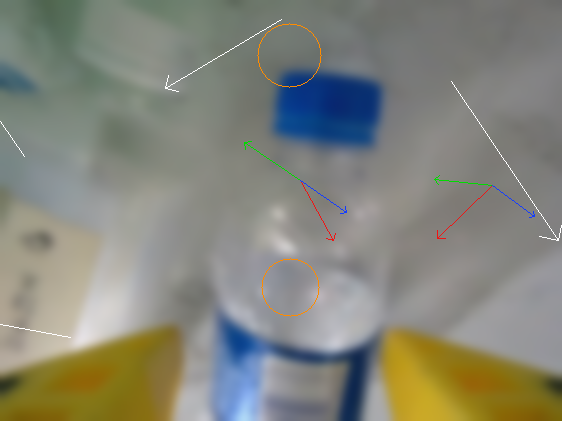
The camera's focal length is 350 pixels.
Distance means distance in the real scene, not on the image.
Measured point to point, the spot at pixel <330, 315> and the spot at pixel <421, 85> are 0.085 m apart.
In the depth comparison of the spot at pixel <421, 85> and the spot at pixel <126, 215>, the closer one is the spot at pixel <421, 85>.
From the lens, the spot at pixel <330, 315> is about 0.094 m away.
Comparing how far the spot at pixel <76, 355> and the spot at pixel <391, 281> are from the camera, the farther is the spot at pixel <391, 281>.
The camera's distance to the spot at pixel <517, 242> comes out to 0.132 m.
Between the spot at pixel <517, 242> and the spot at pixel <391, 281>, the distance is 0.050 m.
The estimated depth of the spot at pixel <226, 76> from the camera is 0.128 m.
